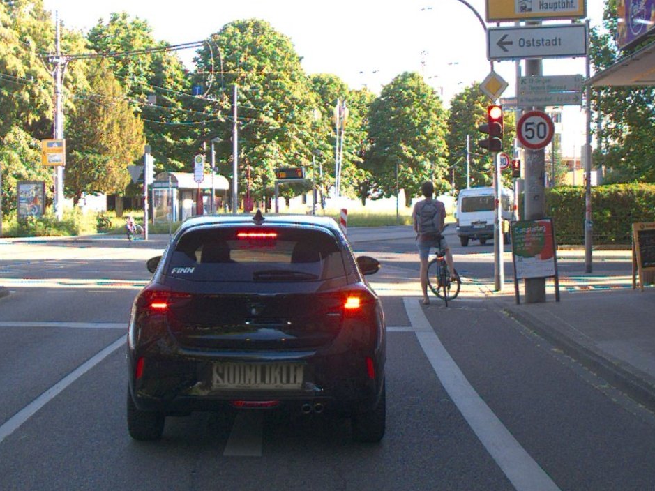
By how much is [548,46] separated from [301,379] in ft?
38.6

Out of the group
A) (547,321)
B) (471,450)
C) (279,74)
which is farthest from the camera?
(279,74)

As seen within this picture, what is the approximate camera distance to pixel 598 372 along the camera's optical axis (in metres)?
10.5

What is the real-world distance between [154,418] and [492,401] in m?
2.99

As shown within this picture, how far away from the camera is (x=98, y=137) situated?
62.4 m

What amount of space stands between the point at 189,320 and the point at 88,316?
334 inches

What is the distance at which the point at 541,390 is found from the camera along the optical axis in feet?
31.3

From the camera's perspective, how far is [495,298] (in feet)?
62.7

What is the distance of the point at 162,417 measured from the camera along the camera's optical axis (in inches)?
286

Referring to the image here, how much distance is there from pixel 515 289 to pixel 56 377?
12369 mm

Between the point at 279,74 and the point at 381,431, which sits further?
the point at 279,74

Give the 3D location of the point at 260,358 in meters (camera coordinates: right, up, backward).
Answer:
(-0.40, -0.64, -6.75)

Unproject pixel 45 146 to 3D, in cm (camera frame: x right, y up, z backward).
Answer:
(-1397, 467, -5539)

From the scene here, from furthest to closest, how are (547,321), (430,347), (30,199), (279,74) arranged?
(279,74) > (30,199) > (547,321) > (430,347)

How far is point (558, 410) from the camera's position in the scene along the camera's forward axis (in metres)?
8.69

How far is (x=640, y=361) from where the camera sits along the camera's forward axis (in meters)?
10.2

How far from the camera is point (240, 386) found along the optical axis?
6856 millimetres

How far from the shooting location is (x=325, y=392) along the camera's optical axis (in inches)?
274

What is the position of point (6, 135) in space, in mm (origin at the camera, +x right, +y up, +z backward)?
(-16995, 5562, -59167)

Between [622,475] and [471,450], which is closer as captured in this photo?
[622,475]

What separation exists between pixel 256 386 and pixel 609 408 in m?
3.25

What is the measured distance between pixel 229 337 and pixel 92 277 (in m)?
16.8

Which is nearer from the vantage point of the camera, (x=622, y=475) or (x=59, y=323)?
(x=622, y=475)
